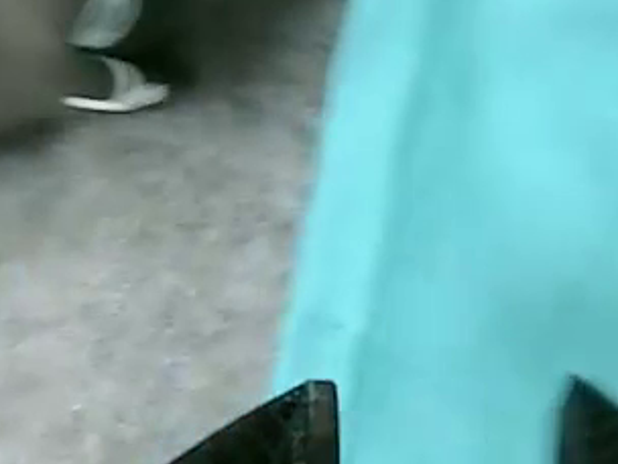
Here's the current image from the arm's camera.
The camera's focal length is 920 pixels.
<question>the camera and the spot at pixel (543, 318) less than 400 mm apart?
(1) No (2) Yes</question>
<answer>(2)</answer>
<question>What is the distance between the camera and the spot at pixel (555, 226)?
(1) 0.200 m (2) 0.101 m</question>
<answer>(1)</answer>
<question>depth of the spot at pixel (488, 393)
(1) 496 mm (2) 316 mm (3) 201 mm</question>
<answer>(3)</answer>
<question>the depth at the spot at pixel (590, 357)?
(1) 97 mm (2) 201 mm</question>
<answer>(2)</answer>
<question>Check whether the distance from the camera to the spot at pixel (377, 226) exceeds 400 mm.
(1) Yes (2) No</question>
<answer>(2)</answer>
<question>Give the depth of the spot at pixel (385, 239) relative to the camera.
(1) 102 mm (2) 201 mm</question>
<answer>(2)</answer>
